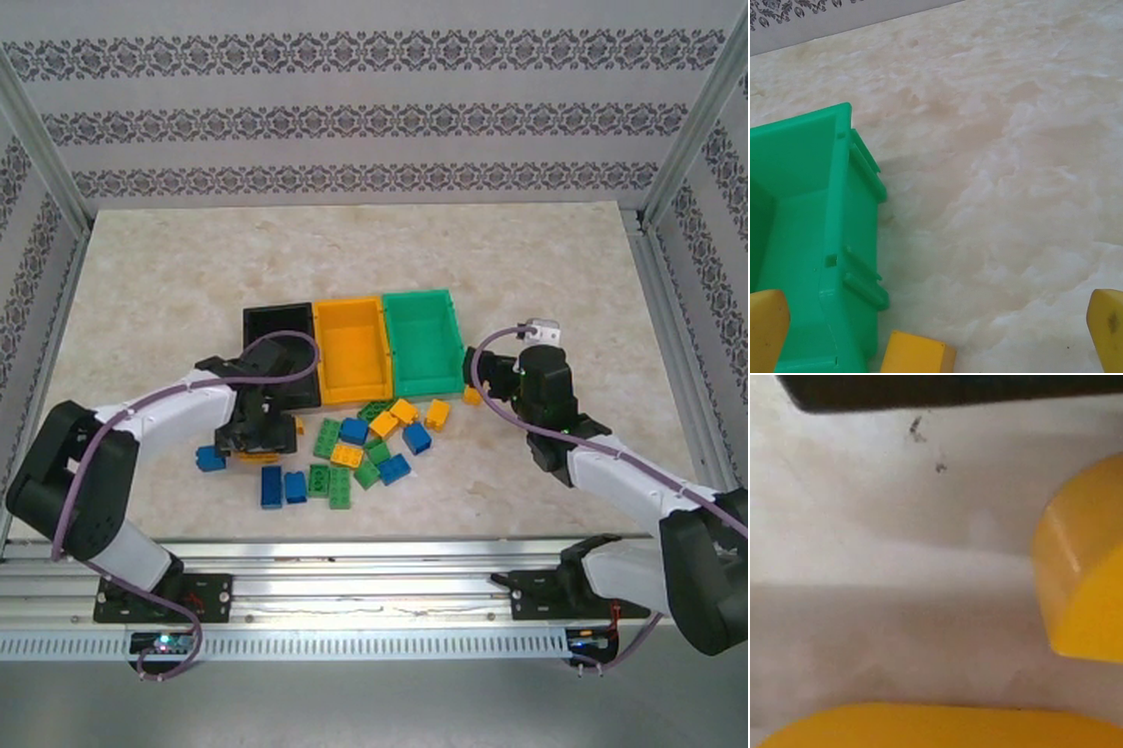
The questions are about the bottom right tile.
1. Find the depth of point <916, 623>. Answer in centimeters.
9.8 centimetres
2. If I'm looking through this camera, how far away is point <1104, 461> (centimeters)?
8.5 centimetres
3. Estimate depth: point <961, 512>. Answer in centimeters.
9.1 centimetres
